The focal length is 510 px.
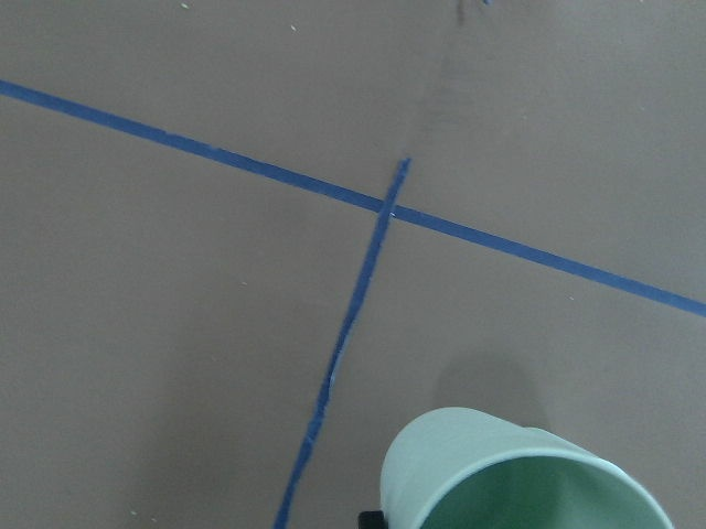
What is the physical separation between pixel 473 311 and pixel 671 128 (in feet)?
0.673

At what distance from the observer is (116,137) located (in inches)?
14.08

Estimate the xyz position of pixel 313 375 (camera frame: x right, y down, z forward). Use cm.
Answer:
(-2.9, 7.8, 37.2)

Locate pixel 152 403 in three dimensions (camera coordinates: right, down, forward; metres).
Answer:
(-0.142, 0.097, 0.364)

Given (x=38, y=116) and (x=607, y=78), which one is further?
(x=607, y=78)

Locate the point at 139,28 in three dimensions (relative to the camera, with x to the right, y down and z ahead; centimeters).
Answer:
(-14.9, -16.7, 35.7)

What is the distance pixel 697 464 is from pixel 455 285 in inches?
9.42

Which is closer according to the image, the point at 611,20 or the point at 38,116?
the point at 38,116

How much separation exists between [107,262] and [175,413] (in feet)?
0.384

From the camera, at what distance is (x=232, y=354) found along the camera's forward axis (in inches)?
14.47

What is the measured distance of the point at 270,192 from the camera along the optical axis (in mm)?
366

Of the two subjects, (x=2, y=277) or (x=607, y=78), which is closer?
(x=2, y=277)

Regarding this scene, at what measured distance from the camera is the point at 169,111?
0.360 metres

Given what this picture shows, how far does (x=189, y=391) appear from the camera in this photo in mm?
366

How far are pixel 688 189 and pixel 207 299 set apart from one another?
1.212 feet

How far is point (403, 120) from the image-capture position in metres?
0.372

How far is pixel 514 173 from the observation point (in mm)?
379

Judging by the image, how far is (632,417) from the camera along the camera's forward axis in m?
0.391

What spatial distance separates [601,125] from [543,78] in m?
0.056

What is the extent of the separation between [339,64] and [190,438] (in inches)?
11.33

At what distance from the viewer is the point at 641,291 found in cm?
38.9
